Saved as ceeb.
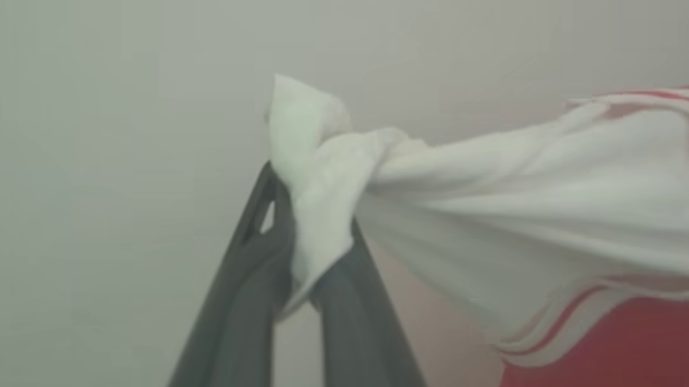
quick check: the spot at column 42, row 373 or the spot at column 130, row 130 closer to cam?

The spot at column 130, row 130.

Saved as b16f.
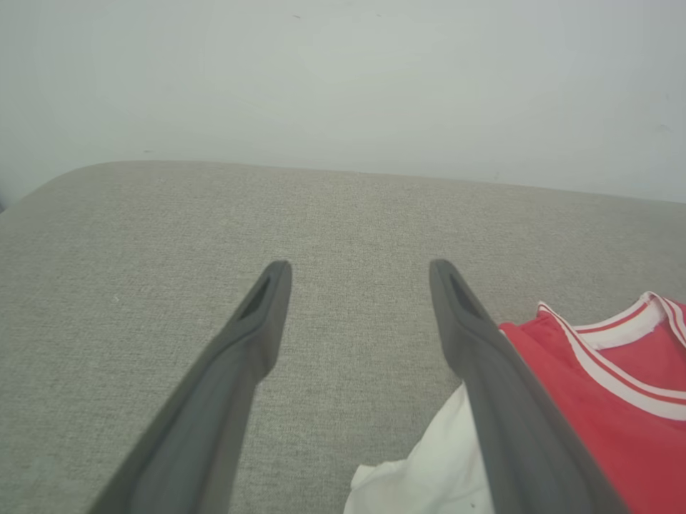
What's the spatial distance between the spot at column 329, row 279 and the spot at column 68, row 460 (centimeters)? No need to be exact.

19 centimetres or so.

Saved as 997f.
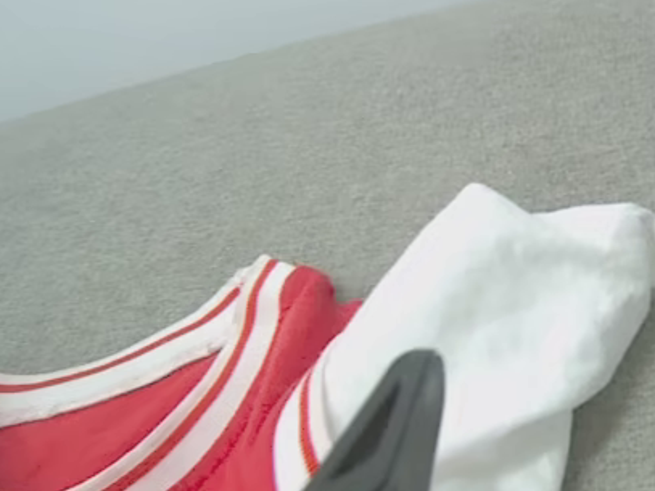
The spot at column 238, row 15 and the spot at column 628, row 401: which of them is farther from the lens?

It's the spot at column 238, row 15.

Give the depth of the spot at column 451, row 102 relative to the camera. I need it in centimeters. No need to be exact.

36 centimetres from the camera.

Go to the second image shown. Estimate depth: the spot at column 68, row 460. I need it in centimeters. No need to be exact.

I'd say 19 centimetres.

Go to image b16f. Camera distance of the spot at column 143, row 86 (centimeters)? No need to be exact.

57 centimetres, roughly.

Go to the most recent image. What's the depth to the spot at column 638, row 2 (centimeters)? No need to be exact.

It's about 37 centimetres away.

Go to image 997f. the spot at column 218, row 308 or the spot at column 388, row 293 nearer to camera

the spot at column 388, row 293

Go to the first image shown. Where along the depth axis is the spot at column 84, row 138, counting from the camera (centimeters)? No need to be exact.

I'd estimate 31 centimetres.

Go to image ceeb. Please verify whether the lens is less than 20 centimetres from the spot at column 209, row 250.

No.

